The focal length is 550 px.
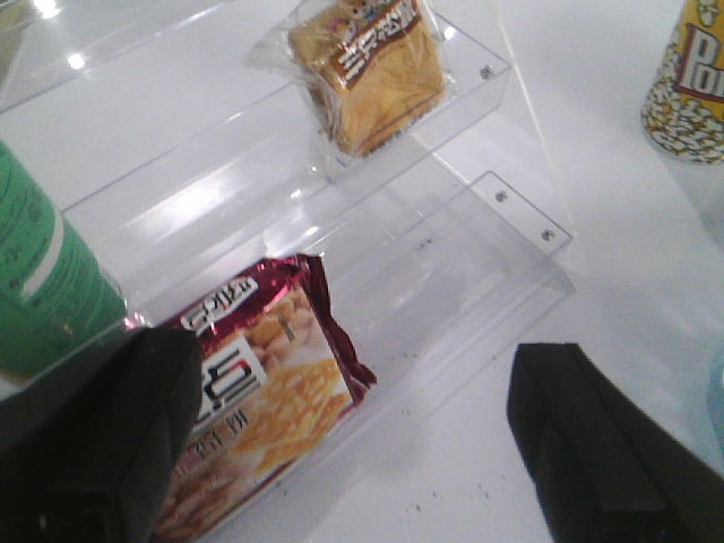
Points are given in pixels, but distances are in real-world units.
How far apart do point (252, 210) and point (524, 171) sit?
22.2 centimetres

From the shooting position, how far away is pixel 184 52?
0.542 metres

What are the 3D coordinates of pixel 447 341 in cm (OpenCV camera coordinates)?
(5.7, 6.4, 37.7)

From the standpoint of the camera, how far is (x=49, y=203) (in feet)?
0.717

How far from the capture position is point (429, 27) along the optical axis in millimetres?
307

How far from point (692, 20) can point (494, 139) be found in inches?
6.25

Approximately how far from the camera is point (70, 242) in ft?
0.750

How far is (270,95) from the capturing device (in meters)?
0.505

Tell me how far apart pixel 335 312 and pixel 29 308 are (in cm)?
20.8

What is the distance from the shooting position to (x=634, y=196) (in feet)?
1.433

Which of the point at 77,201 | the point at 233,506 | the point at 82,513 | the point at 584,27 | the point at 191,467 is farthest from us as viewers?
the point at 584,27

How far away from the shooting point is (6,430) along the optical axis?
71mm

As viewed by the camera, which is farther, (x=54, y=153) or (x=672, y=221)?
(x=54, y=153)

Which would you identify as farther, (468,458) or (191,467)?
(468,458)

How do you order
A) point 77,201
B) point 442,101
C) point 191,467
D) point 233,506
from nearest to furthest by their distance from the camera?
1. point 191,467
2. point 233,506
3. point 442,101
4. point 77,201

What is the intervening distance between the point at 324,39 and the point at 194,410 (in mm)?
228

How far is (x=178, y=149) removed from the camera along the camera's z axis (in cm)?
47.6

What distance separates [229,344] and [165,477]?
16.5cm

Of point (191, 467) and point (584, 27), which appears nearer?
point (191, 467)

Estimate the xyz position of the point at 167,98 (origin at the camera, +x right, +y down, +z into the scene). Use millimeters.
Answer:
(-178, -135, 510)

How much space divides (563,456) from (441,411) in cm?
28.0

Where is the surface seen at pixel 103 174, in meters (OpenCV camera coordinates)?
(-0.216, -0.059, 0.464)

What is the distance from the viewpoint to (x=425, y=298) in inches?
15.53
